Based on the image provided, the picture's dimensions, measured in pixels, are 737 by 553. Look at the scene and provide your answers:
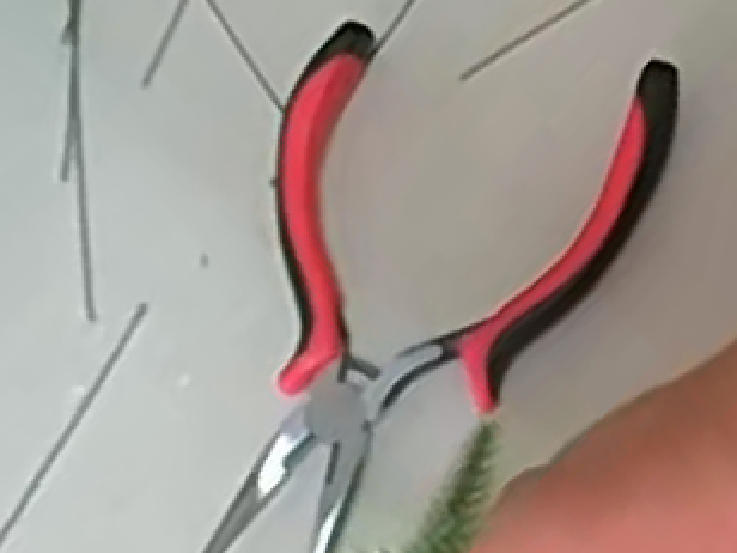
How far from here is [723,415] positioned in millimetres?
222

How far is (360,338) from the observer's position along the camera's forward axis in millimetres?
378

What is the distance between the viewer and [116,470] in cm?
37.7

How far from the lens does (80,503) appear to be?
377 mm

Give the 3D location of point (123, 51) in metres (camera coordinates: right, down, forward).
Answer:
(-0.058, -0.054, 0.407)

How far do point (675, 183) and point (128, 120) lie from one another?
0.13m

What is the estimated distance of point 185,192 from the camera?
1.293 ft

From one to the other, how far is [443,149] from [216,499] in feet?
0.31

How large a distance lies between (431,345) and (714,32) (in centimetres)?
10.1

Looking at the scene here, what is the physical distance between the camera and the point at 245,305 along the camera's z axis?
14.95 inches

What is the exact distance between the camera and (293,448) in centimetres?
36.6

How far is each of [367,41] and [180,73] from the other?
0.155ft

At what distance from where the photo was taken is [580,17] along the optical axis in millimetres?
390

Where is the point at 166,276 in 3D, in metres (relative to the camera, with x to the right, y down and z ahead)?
(-0.046, 0.000, 0.390)

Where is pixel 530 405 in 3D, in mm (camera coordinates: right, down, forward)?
(35, 28, 358)

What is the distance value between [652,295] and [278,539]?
0.10 metres

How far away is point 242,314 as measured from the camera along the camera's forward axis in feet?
1.24
